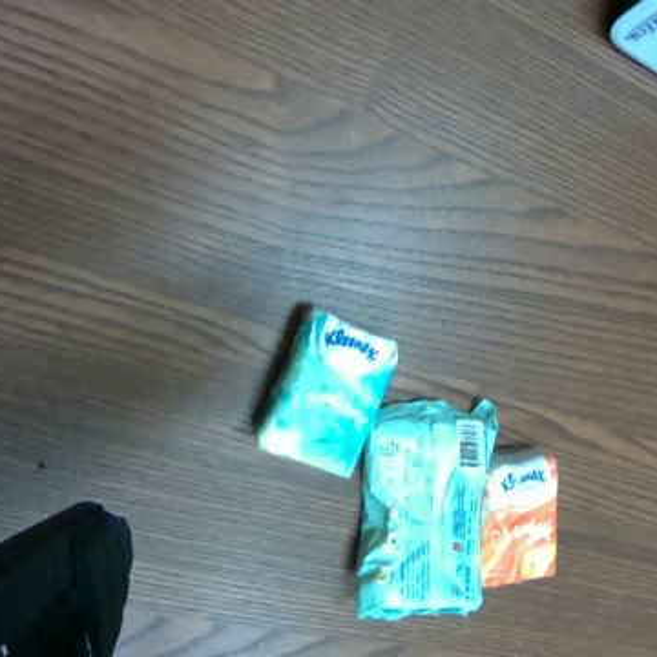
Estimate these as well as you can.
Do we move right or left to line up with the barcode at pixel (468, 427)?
right
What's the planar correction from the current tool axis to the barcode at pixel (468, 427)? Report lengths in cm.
right 4 and down 12
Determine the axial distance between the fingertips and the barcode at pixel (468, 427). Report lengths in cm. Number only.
20
